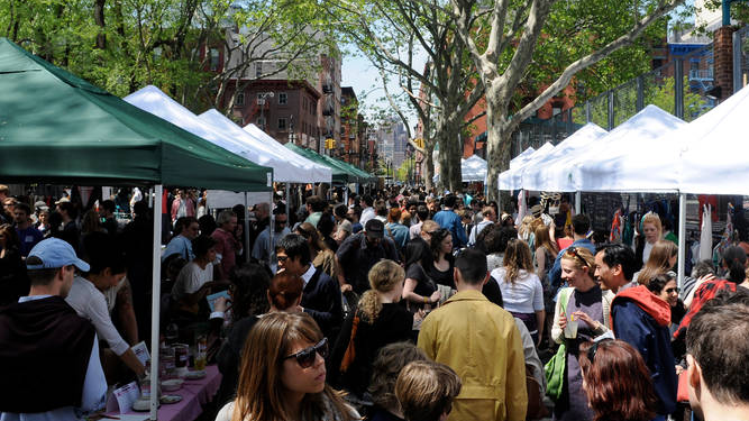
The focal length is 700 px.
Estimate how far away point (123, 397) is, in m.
4.676
